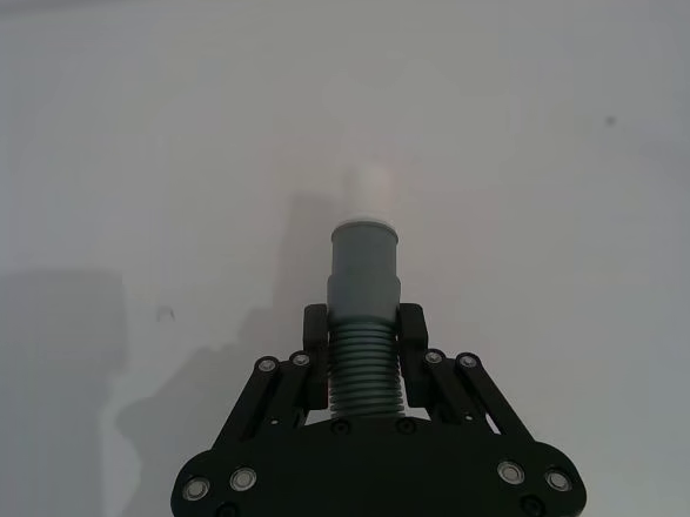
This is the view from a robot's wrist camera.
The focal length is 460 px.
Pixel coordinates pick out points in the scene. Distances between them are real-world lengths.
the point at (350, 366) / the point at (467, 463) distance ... 5.7 cm
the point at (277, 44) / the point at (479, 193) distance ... 13.6 cm
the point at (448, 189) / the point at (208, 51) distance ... 14.8 cm
